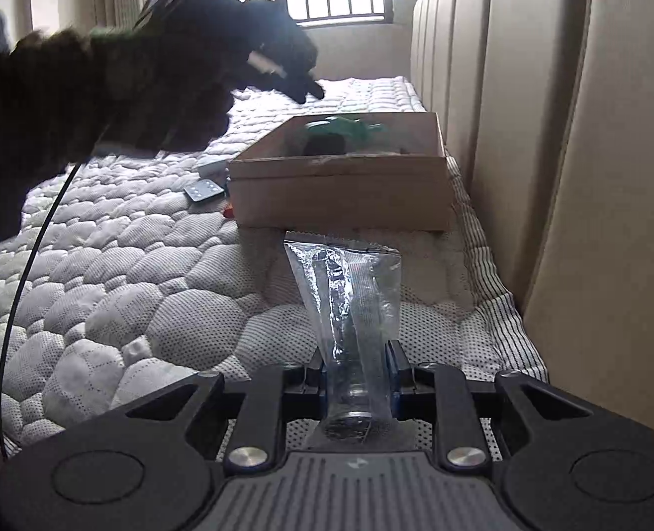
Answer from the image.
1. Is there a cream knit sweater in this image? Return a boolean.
False
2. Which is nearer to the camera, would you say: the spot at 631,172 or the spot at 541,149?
spot at 631,172
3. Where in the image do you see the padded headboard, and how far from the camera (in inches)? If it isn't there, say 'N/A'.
541,123, 7.0 in
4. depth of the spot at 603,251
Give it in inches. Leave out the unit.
5.1
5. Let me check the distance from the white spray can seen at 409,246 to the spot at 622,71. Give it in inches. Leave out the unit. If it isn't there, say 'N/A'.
N/A
